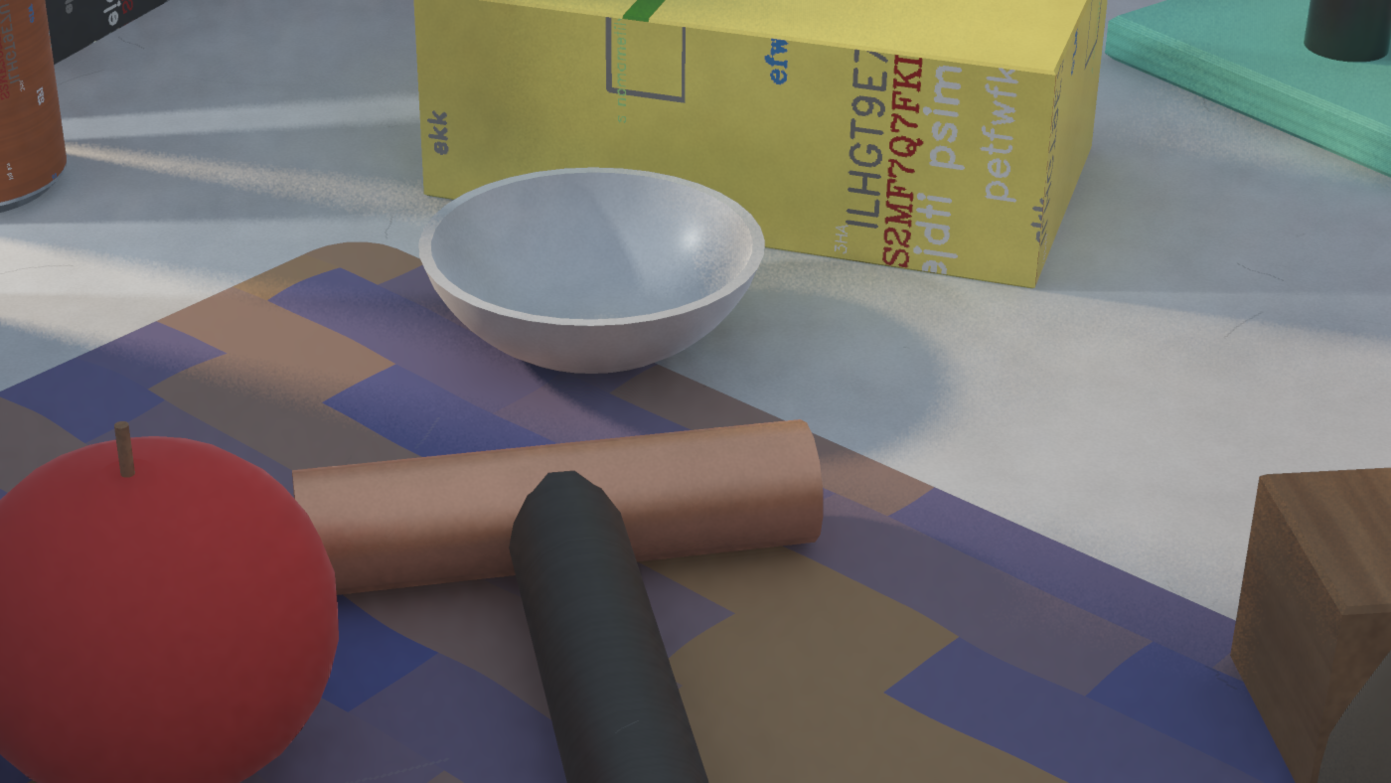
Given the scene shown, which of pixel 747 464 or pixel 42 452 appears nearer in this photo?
pixel 747 464

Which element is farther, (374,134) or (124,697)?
(374,134)

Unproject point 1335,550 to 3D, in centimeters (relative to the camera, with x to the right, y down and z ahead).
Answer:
(11.8, 2.9, 42.8)

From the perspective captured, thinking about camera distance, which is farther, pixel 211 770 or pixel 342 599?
pixel 342 599

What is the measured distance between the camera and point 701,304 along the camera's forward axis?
54.7 centimetres

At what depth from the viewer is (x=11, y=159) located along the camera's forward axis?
2.086ft

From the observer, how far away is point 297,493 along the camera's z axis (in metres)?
0.48

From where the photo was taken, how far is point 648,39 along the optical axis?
61.1 centimetres

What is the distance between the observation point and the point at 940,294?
611 millimetres

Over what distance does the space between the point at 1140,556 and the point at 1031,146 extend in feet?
0.43

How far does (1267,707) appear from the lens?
454 millimetres

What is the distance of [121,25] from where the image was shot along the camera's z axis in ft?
2.50

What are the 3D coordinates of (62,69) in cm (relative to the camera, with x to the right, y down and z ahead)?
(-20.0, -10.2, 73.2)

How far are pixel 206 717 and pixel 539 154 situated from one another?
0.27 metres

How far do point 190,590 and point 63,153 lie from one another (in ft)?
0.96

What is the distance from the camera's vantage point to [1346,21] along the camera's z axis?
2.313ft

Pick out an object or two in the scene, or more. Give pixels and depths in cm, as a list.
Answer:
- hammer (578, 558): 45.9 cm

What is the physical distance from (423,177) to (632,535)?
19.9 centimetres
